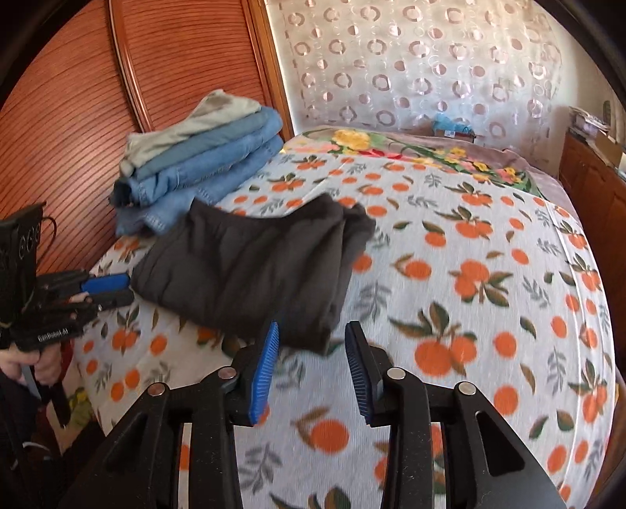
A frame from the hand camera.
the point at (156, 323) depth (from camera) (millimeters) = 187
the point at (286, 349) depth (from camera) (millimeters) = 155
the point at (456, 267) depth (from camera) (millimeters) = 174
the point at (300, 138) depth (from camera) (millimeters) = 1133
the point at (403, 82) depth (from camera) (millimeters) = 1319
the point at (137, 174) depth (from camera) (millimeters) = 219
